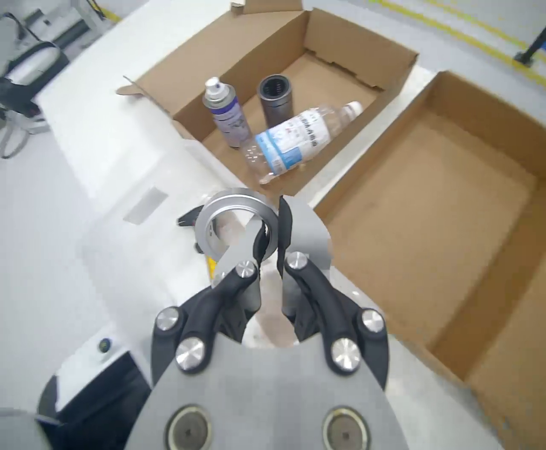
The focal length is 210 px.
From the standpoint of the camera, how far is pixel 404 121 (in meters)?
0.285

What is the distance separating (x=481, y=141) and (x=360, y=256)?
10.34 inches

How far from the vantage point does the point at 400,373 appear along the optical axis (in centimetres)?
22.7

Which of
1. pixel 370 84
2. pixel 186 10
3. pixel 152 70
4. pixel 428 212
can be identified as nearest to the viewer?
pixel 428 212

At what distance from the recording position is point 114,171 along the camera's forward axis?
1.270 feet

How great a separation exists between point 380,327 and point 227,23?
0.638 meters

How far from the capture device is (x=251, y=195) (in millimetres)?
115

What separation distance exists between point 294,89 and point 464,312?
16.61 inches

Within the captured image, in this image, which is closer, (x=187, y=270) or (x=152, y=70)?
(x=187, y=270)

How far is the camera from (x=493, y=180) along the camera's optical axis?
27.1cm

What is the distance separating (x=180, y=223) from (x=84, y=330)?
1.278 meters

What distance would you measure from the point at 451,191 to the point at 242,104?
36.9 cm

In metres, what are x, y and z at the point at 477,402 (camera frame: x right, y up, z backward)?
(0.237, -0.216, -0.203)

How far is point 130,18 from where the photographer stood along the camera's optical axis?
56.9 centimetres

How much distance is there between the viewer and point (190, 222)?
0.317 meters

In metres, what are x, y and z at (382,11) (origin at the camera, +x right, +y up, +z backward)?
(0.935, 1.745, -1.593)

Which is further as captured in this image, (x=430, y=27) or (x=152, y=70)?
(x=430, y=27)

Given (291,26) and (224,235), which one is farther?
(291,26)

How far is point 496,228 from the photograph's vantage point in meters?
0.252

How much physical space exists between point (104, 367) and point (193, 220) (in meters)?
0.728

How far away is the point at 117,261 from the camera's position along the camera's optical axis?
0.270m

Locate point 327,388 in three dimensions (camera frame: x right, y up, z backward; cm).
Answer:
(1.4, -4.5, -5.1)

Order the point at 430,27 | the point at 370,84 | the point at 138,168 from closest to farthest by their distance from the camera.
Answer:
the point at 370,84 < the point at 138,168 < the point at 430,27
